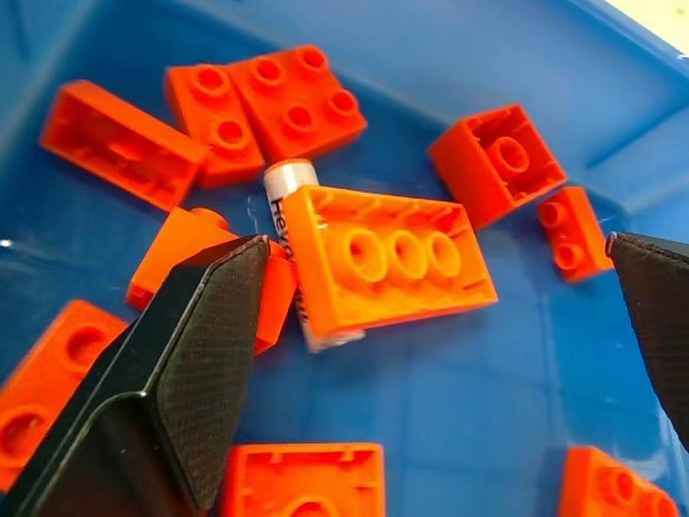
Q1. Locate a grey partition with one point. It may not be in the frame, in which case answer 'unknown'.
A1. unknown

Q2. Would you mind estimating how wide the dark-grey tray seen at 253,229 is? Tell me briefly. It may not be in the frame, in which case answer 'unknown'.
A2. unknown

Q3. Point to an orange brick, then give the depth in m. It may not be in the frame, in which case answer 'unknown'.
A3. 387,261, 0.117 m

